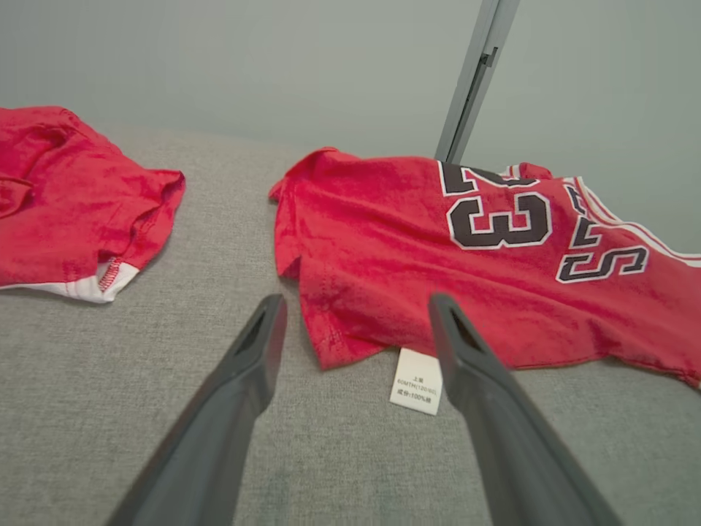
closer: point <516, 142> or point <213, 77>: Point <213, 77>
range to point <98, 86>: 60.4 centimetres
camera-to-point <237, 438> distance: 7.1 centimetres
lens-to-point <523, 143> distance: 75.0 centimetres
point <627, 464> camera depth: 18.1 centimetres
